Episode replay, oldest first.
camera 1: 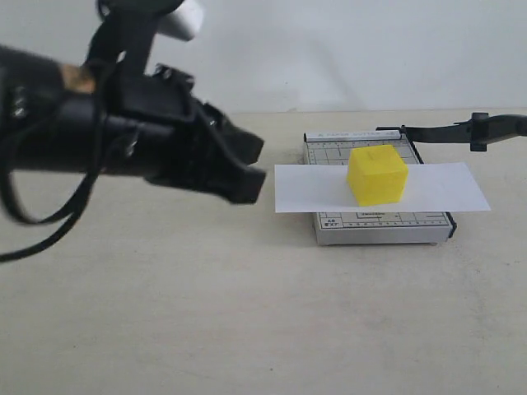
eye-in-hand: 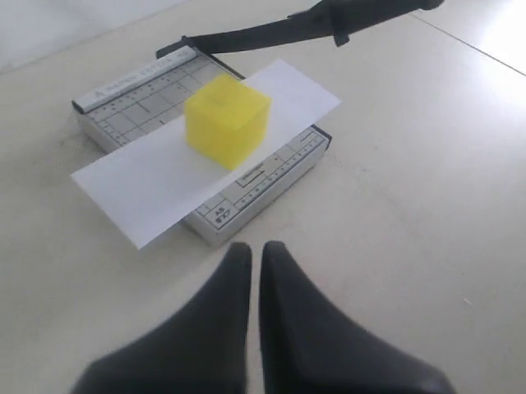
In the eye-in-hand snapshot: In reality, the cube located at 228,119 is 9.0 cm wide.
